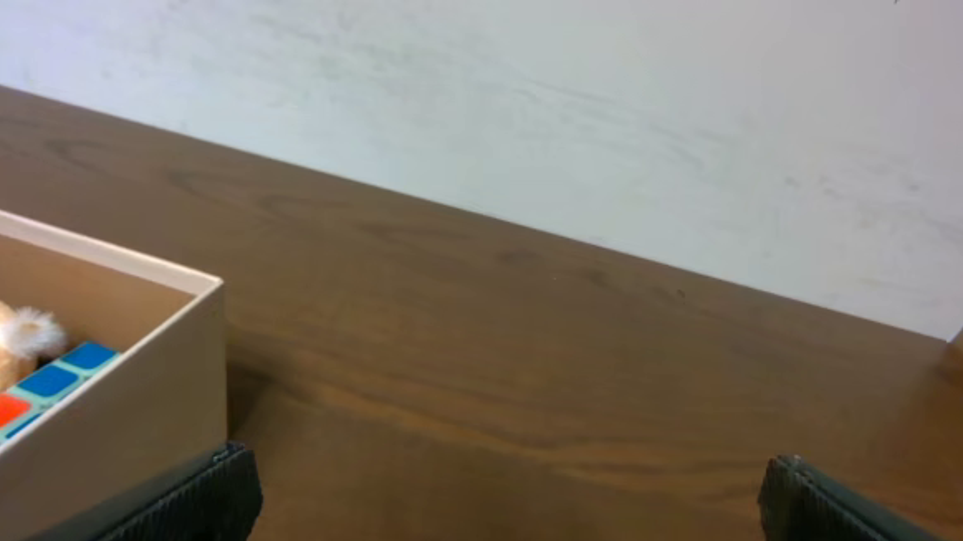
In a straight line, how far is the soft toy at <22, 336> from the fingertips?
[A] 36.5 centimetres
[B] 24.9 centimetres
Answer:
[B] 24.9 centimetres
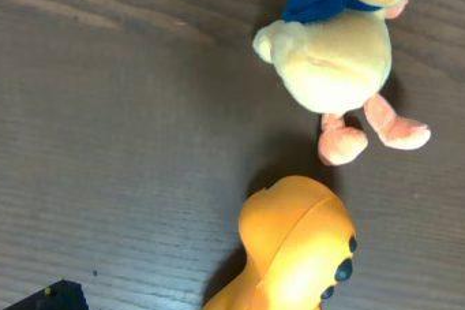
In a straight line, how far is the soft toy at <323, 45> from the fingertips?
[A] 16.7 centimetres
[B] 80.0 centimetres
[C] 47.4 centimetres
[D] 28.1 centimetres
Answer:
[A] 16.7 centimetres
